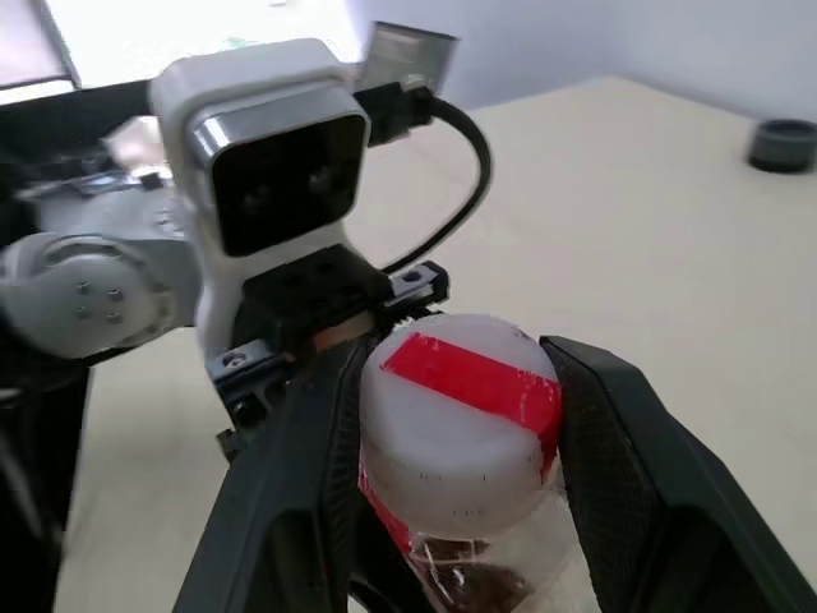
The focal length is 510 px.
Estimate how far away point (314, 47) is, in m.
0.12
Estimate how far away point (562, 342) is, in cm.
9.1
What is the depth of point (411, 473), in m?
0.08
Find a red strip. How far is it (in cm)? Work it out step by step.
Pixel: (503, 390)
Edges: (402, 346), (559, 415)
Size in the image = √((559 - 402)² + (415 - 346)²) = 171 px
True size ≈ 2.9 cm
Depth = focal length × true size / size in the image = 510 × 2.9 / 171 = 8.6 cm
